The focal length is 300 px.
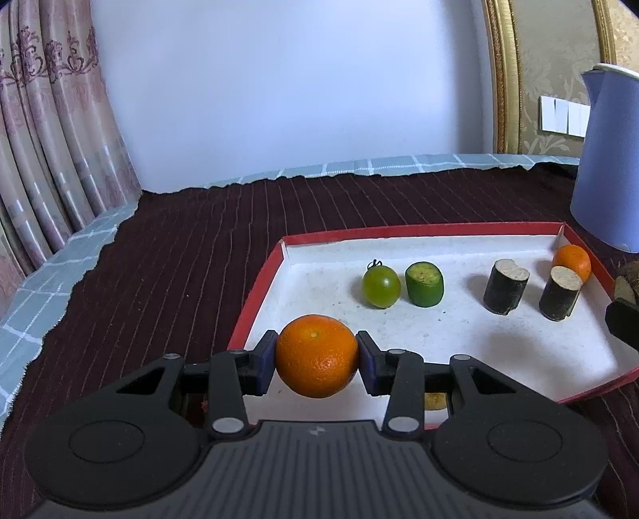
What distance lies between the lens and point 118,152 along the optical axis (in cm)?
89.7

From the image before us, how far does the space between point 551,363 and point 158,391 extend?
241 millimetres

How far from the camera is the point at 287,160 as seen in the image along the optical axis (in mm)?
855

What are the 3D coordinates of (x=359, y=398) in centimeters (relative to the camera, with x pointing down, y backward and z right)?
(8.8, -18.4, 2.8)

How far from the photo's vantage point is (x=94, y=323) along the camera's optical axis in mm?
287

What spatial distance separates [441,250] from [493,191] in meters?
0.200

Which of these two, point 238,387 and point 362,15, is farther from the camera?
point 362,15

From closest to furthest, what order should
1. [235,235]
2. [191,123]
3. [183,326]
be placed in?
[183,326], [235,235], [191,123]

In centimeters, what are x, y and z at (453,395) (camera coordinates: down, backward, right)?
(4.0, -7.9, 4.2)

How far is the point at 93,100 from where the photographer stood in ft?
2.455

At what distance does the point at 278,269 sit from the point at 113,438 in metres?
0.236

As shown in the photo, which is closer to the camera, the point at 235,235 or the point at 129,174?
the point at 235,235

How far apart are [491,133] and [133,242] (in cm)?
81.7

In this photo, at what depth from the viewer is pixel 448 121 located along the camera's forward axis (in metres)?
0.679

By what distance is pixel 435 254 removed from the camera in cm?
28.2

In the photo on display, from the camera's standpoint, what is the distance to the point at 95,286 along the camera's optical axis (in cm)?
35.1

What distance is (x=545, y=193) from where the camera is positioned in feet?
1.178

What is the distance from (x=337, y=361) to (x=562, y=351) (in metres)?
0.190

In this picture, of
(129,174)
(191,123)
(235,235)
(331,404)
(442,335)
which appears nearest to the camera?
(331,404)

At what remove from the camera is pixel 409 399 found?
0.070 m

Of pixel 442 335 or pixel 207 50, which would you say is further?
pixel 207 50

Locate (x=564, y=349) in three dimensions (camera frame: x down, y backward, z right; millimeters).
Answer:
(66, -167, 194)

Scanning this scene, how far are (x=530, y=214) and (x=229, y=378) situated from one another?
16.04 inches
